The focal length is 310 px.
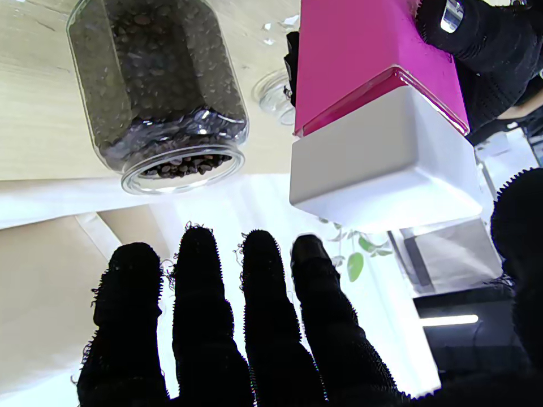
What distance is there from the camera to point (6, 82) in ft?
0.947

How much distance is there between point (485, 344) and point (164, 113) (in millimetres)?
4392

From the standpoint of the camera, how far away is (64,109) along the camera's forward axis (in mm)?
351

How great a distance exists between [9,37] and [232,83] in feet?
0.573

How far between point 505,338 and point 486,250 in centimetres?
142.5

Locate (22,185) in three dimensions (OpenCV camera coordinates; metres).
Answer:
(-0.371, -0.027, 0.477)

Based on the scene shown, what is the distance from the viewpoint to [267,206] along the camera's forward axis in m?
0.848

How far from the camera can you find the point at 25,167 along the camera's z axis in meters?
0.445

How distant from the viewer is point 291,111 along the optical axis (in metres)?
0.428

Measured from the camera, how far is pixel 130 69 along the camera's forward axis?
0.206 meters

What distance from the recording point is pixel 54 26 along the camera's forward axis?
0.248 metres

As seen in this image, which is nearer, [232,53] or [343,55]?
[343,55]

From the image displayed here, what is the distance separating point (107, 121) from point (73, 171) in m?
0.354

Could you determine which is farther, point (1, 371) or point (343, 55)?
point (1, 371)

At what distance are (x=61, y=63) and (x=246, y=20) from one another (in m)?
0.173

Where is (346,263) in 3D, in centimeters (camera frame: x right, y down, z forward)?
(24.8, 19.7, 100.9)

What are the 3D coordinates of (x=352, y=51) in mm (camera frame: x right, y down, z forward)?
(34, -64, 129)

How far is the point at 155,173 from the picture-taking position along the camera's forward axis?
0.831 ft

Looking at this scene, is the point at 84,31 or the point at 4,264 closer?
the point at 84,31

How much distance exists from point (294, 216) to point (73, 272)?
57.6 cm

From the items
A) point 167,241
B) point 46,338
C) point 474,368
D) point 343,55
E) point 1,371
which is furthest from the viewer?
point 474,368

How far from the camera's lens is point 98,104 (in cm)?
21.6

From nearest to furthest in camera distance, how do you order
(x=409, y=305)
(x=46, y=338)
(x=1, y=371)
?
(x=1, y=371)
(x=46, y=338)
(x=409, y=305)
